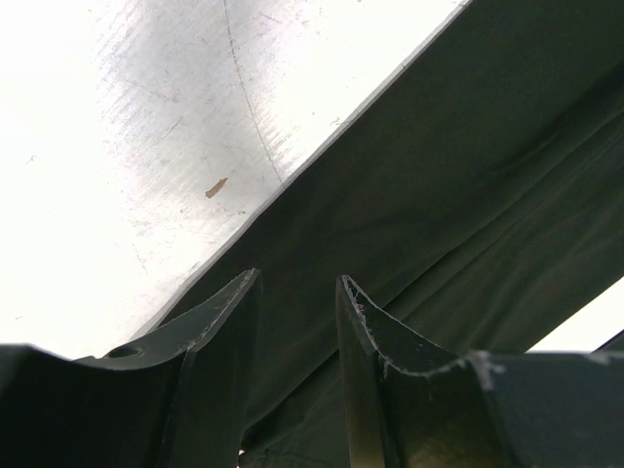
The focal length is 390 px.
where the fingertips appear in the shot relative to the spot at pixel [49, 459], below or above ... above
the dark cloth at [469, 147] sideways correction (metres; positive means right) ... 0.084
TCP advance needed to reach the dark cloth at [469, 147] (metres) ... 0.077
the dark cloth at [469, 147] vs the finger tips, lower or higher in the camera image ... higher
